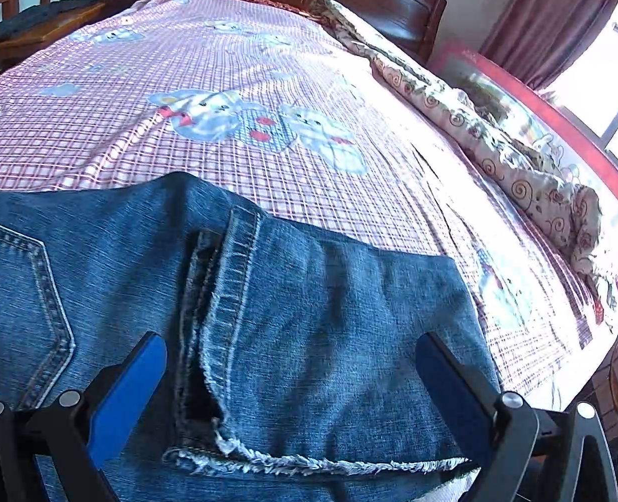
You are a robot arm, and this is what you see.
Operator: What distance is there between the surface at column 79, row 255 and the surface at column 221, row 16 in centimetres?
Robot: 100.5 centimeters
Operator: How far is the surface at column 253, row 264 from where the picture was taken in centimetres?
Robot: 18.7 centimeters
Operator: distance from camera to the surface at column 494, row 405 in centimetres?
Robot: 6.4 centimeters
